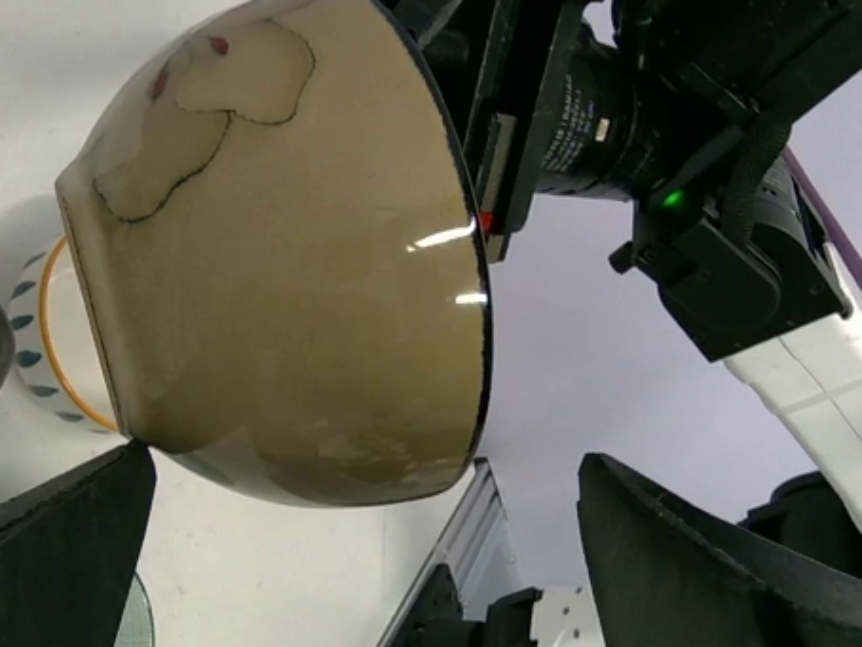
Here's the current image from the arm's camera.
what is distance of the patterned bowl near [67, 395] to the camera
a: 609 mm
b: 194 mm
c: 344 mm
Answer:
c
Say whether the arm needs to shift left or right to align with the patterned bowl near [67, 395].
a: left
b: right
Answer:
a
